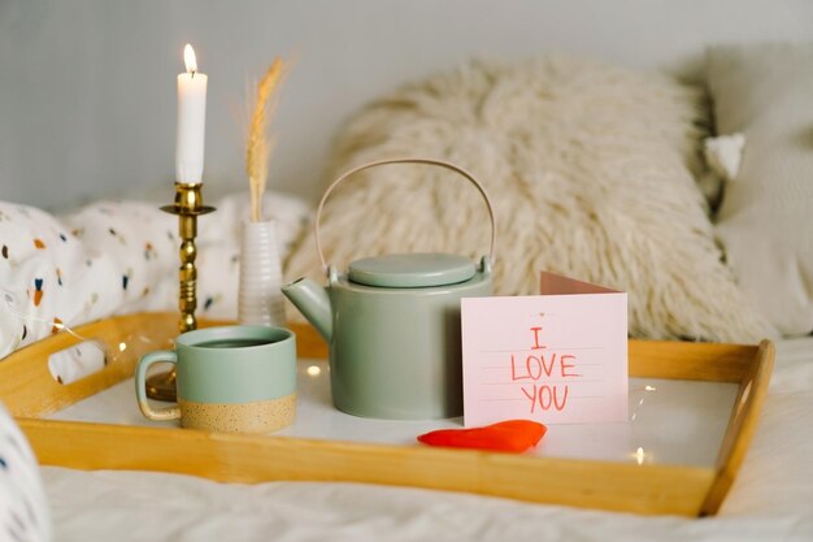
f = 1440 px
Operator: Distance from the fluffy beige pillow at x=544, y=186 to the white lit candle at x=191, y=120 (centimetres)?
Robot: 40.7 centimetres
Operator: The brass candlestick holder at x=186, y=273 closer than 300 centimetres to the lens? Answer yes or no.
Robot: yes
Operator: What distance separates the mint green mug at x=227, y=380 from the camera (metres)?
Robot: 1.080 metres
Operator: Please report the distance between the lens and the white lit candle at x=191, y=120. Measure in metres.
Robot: 1.168 metres
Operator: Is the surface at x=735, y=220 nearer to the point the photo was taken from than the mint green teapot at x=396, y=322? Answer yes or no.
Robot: no
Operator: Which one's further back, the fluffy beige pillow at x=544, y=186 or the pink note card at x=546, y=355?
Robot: the fluffy beige pillow
